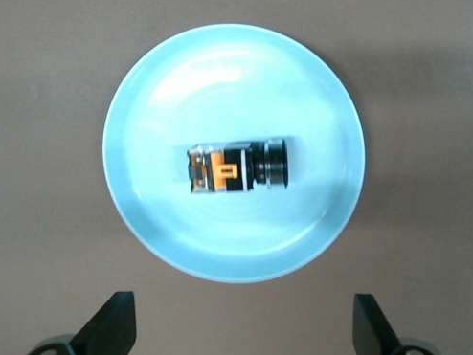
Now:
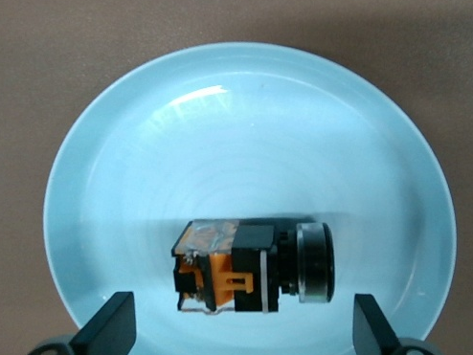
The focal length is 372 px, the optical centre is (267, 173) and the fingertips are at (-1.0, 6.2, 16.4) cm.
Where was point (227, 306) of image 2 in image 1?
[221, 188]
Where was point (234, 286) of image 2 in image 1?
[225, 174]
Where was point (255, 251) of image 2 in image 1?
[238, 150]
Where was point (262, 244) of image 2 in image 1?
[243, 146]
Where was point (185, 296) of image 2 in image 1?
[195, 183]
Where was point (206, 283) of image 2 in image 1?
[208, 173]
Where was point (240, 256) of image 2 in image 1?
[229, 154]
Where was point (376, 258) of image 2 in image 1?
[319, 167]
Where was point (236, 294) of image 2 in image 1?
[227, 180]
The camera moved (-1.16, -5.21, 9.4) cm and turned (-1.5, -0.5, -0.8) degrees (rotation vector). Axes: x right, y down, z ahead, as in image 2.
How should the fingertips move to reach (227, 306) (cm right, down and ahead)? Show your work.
Same point in image 1: (221, 188)
Lens distortion: small
Without the rotation = (221, 188) rotated by (1.5, 0.5, 0.8) degrees = (224, 178)
Parallax in y = 178 - 306 = -128 px
Pixels from centre = 178 - 173 = 5 px
Depth = (focal length * move down - pixels from centre * move ahead) / parallax = (372 * (-5.21) - 5 * 9.4) / (-128) = (-1938.12 - 47) / (-128) = -1985.12 / (-128) = 15.5 cm
Right of the camera = (x - centre x) * depth / focal length = (227 - 267) * 15.5 / 372 = -1.7 cm
Down from the camera = (y - centre y) * depth / focal length = (306 - 173) * 15.5 / 372 = 5.5 cm
Offset = (right, down, depth) - fingertips = (-1.7, 5.5, 15.5) - (-1.0, 6.2, 16.4) = (-0.7, -0.7, -0.9) cm
If I closed now, would that point be between the fingertips? yes
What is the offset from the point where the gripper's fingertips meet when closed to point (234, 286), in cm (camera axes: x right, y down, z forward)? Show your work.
Same point in image 1: (225, 174)
Lens distortion: small
Without the rotation = (225, 174) rotated by (1.5, 0.5, 0.8) degrees = (228, 164)
Parallax in y = 164 - 286 = -122 px
Pixels from centre = 164 - 173 = -9 px
Depth = (focal length * move down - pixels from centre * move ahead) / parallax = (372 * (-5.21) - (-9) * 9.4) / (-122) = (-1938.12 - (-84.6)) / (-122) = -1853.52 / (-122) = 15.2 cm
Right of the camera = (x - centre x) * depth / focal length = (234 - 267) * 15.2 / 372 = -1.3 cm
Down from the camera = (y - centre y) * depth / focal length = (286 - 173) * 15.2 / 372 = 4.6 cm
Offset = (right, down, depth) - fingertips = (-1.3, 4.6, 15.2) - (-1.0, 6.2, 16.4) = (-0.3, -1.6, -1.2) cm
If I closed now, would that point be between the fingertips? maybe
